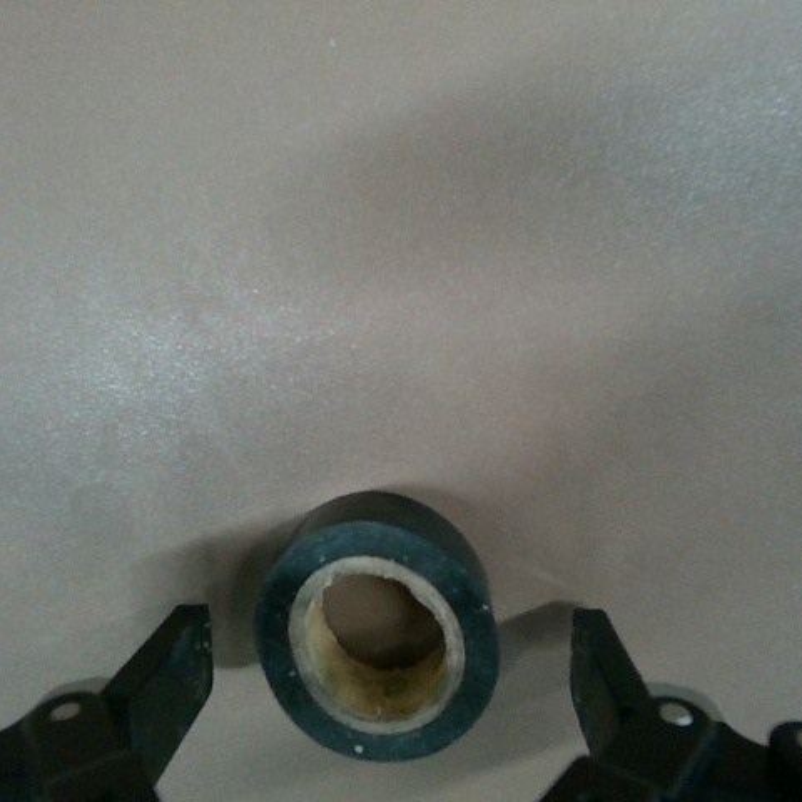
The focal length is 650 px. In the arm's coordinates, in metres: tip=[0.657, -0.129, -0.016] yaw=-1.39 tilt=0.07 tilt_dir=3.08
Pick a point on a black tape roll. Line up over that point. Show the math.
Black tape roll: pixel (378, 645)
Going straight down, the gripper lands at: (390, 653)
Gap right in the picture ≈ -0.001 m
Gap up in the picture ≈ 0.009 m
Picture right, in the arm's axes = (cos(yaw), sin(yaw)) = (cos(-1.39), sin(-1.39)) = (0.180, -0.984)
Picture up, in the arm's axes = (-sin(yaw), cos(yaw)) = (0.984, 0.180)
Move = gap right × picture right + gap up × picture up = -0.001 × (0.180, -0.984) + 0.009 × (0.984, 0.180) = (0.009, 0.003) m
Target = tip + move = (0.657, -0.129) + (0.009, 0.003) = (0.666, -0.126) m
Distance to move = √(0.009² + 0.003²) = 0.009 m
Lined up before moving (within 0.02 m)? 0.009 < 0.02, so yes
